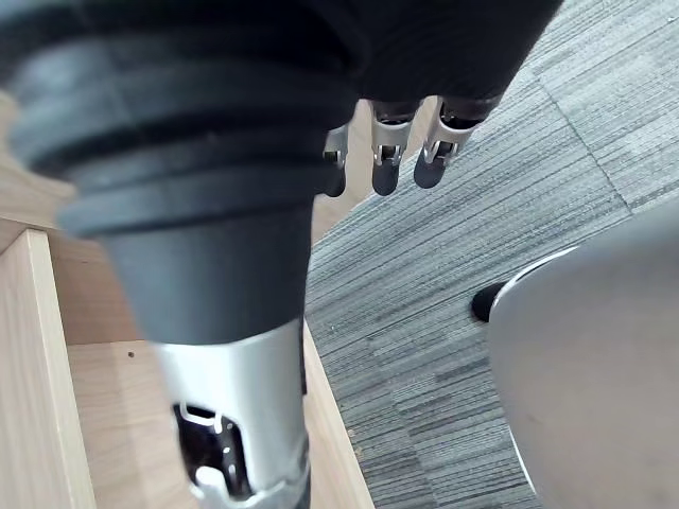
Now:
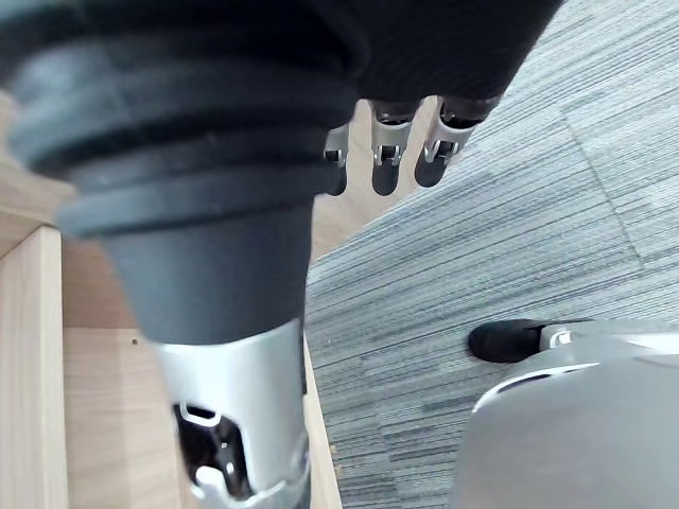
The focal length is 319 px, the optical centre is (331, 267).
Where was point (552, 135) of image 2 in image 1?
[527, 97]
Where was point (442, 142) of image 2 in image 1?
on the gripper
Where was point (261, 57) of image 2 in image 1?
on the gripper
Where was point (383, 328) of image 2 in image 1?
[386, 306]
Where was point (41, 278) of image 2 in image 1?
[35, 281]
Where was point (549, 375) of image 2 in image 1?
moved
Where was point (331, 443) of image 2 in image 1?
[348, 427]
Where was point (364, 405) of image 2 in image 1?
[376, 385]
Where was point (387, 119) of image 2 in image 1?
on the gripper
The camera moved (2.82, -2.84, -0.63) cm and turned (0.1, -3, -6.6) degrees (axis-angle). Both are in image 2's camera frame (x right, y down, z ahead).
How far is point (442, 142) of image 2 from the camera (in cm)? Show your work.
In image 1: it moves with the camera, so can't triangulate
Estimated depth ≈ 14.5 cm
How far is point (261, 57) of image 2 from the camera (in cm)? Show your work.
In image 1: it moves with the camera, so can't triangulate
Estimated depth ≈ 4.5 cm
